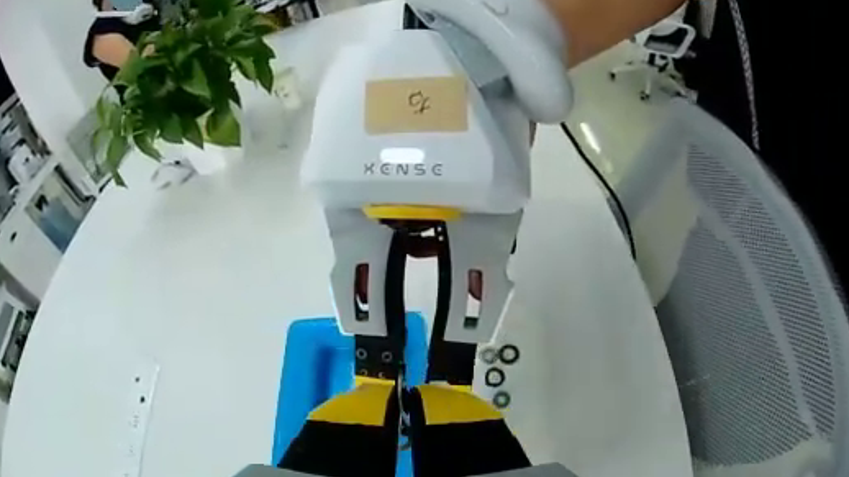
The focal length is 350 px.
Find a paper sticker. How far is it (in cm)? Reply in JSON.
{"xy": [400, 104], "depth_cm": 8.0}
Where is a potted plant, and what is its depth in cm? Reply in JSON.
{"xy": [182, 95], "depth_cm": 42.6}
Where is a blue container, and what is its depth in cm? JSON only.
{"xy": [320, 354], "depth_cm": 31.3}
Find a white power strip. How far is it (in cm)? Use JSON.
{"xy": [145, 376], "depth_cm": 32.8}
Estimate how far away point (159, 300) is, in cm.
41.3
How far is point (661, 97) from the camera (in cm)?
167.0
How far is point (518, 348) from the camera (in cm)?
28.6
